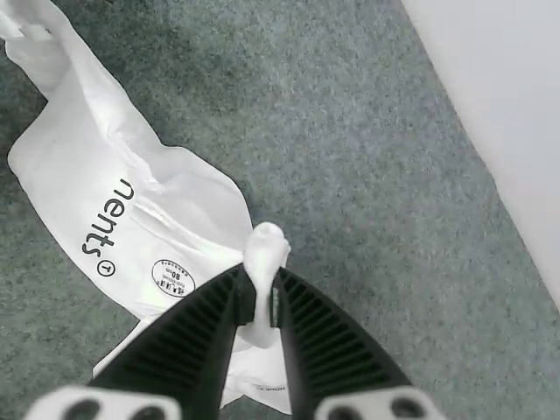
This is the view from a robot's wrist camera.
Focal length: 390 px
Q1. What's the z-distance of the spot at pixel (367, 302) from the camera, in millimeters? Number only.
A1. 364

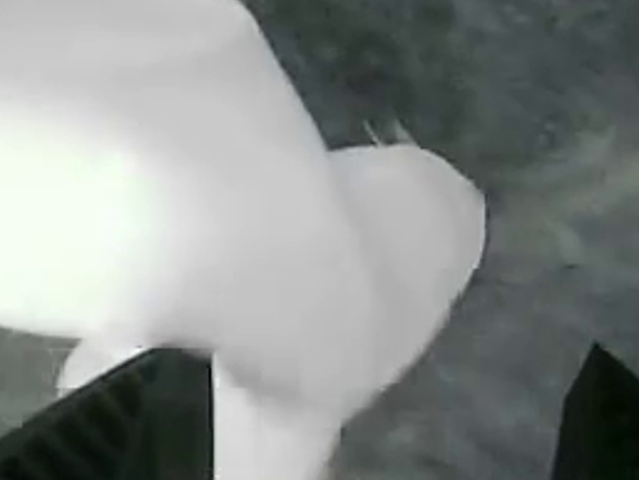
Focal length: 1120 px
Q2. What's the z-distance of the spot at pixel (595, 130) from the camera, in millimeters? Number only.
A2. 187

